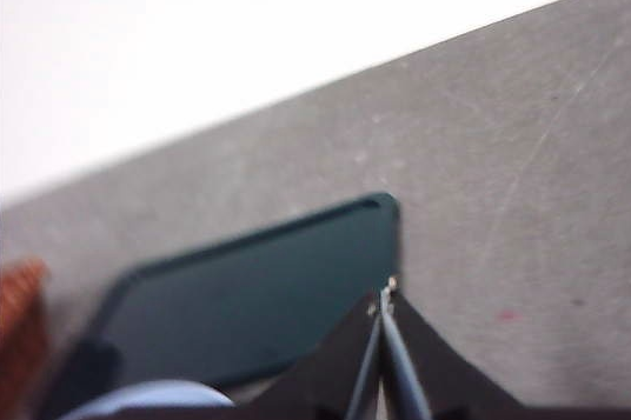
[request] The tray at (256, 291) within 20in of the fingers' ends? (yes/no)
[reply] yes
